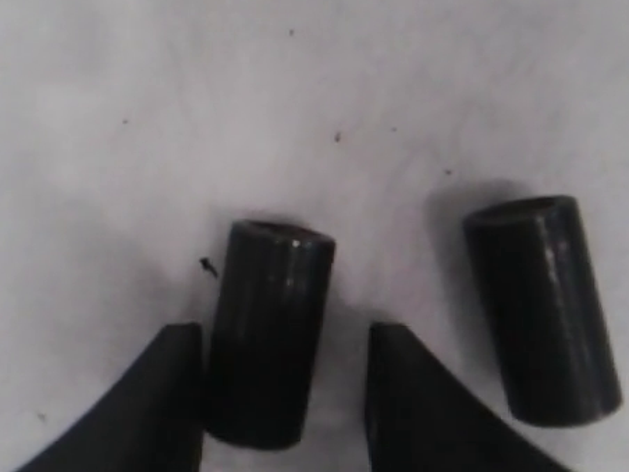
As the crow flies, the sleeve at (266, 332) to point (444, 178) is forty-two millimetres.
In camera coordinates, the sleeve at (266, 332) has a depth of one hundred five millimetres.
The z-distance from the camera to point (444, 178) is one hundred twenty millimetres.
The distance between the camera and point (18, 261) comes out to one hundred eighteen millimetres.
Between point (57, 454) and point (188, 386), the one lying at greater depth is point (188, 386).
The camera depth at point (14, 312) is one hundred nineteen millimetres.
Point (188, 386) and point (14, 312) are thirty-eight millimetres apart.
